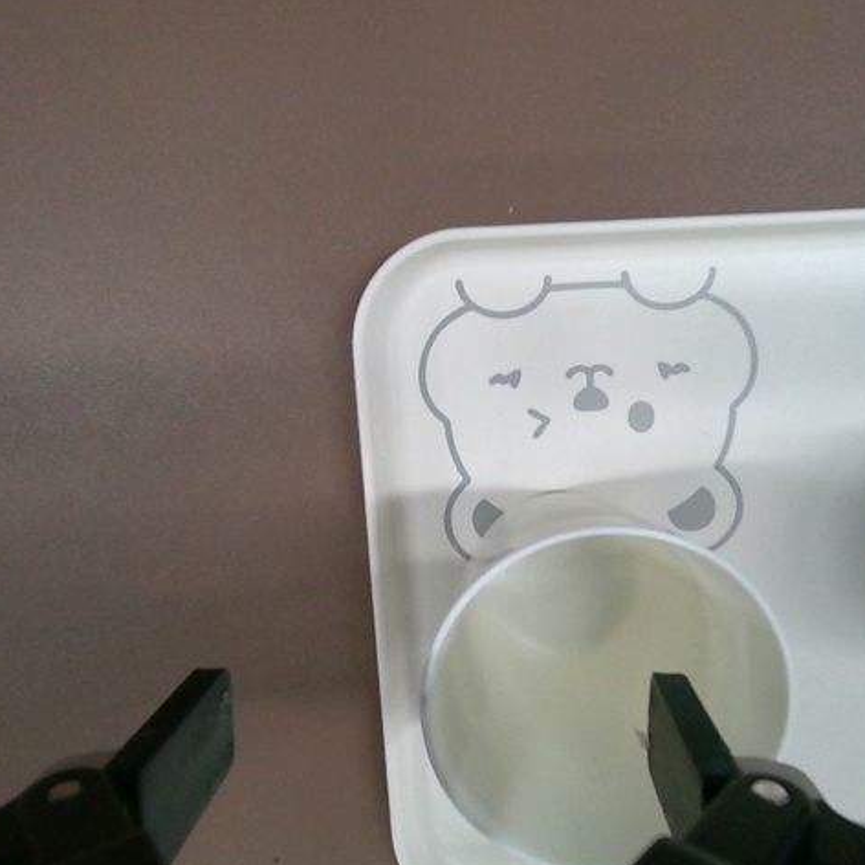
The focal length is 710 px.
**fingertips to the cup located at x=585, y=600 under 53 millimetres? Reply YES or NO.**
NO

**In your own frame, how far and which ways do you need to move to touch the tray located at x=805, y=393 in millimeters? Say it as you would aloud.**
right by one hundred eleven millimetres, up by seventy-two millimetres and forward by sixty-five millimetres

